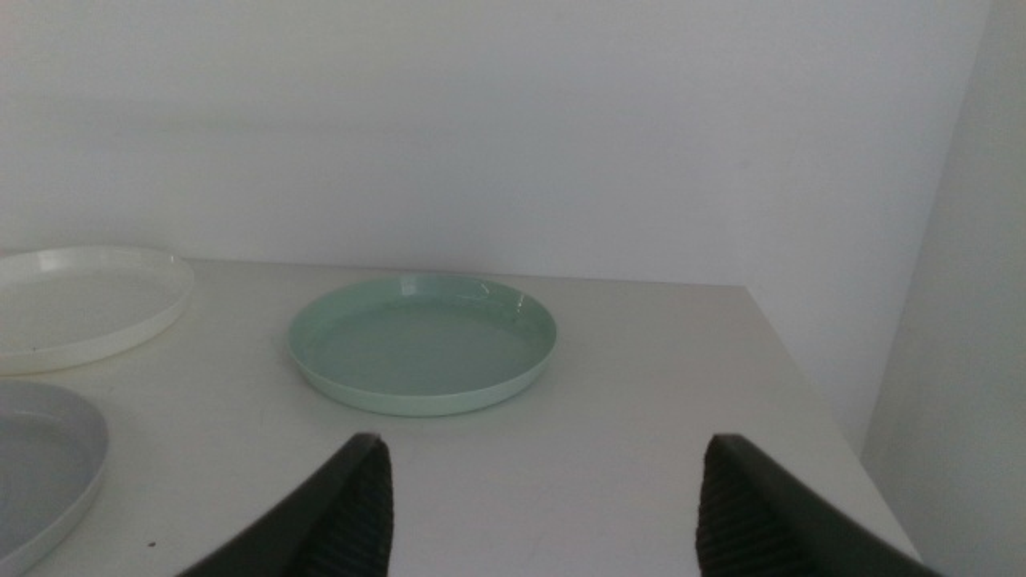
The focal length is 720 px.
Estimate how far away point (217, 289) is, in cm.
61.4
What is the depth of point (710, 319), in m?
0.593
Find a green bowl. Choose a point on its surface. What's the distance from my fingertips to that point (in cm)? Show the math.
Where the fingertips would meet: at (547, 487), depth ≈ 11.9 cm
Green bowl: at (419, 345), depth ≈ 52.8 cm
Forward = object depth - fingertip depth = 52.8 - 11.9 = 40.9 cm
Right of the fingertips ≈ -6.8 cm
Down from the fingertips ≈ 0.7 cm
Straight-line distance = √(forward² + right² + down²) = √(40.9² + (-6.8)² + 0.7²) = 41.5 cm
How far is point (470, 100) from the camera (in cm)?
59.0
